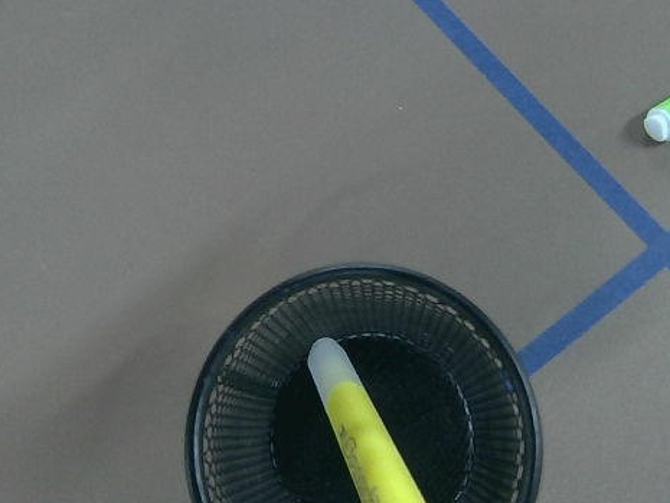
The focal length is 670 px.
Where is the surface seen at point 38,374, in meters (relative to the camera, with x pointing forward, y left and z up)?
(0.280, 0.123, -0.051)

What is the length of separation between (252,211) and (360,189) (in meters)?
0.05

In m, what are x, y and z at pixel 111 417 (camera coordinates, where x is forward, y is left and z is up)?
(0.273, 0.090, -0.067)

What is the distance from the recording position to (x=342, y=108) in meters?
0.30

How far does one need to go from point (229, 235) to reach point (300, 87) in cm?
7.6

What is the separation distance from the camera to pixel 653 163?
0.922ft

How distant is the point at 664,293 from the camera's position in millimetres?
267

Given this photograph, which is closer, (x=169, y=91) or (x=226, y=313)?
(x=226, y=313)

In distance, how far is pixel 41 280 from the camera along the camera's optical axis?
29.0cm

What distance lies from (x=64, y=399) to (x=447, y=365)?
156mm

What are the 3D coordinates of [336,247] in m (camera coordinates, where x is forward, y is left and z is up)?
(0.283, -0.001, 0.002)

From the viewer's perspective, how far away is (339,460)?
258mm

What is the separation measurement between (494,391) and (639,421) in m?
0.10

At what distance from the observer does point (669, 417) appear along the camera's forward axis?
0.26m

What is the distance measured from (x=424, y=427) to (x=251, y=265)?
0.316ft

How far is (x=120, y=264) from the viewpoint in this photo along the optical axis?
0.947ft

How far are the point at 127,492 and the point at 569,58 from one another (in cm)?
26.1

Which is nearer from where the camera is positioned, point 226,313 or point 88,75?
point 226,313

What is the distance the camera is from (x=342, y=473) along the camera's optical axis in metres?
0.26

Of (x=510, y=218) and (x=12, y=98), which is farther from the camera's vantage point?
(x=12, y=98)

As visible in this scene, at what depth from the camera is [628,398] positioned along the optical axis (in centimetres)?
25.8
